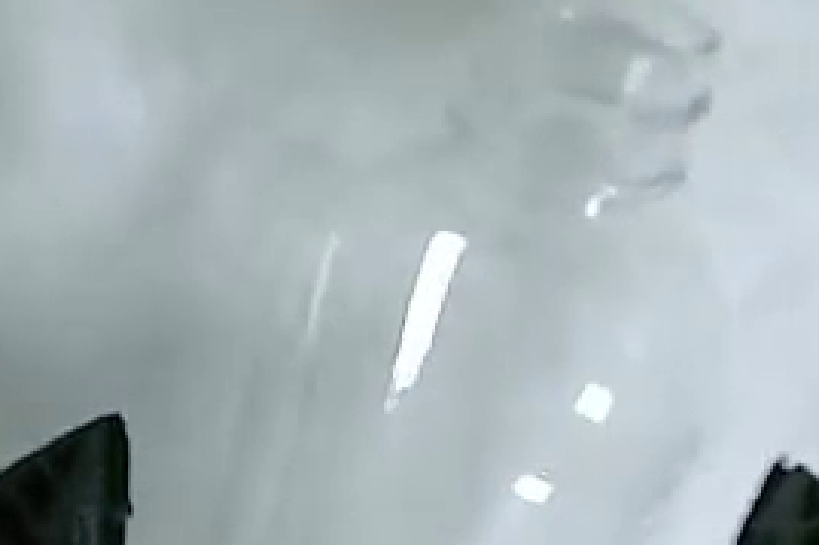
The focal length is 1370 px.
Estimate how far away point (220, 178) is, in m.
0.150
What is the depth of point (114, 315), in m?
0.159
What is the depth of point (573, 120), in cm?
14.4
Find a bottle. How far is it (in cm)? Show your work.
Pixel: (482, 372)
Opposite edges: (238, 456), (637, 527)
Apparent span = √((637 − 238)² + (527 − 456)²) = 405 px
Physical span ≈ 5.0 cm
Distance from the camera = focal length × physical span / apparent span = 1370 × 5.0 / 405 = 16.9 cm
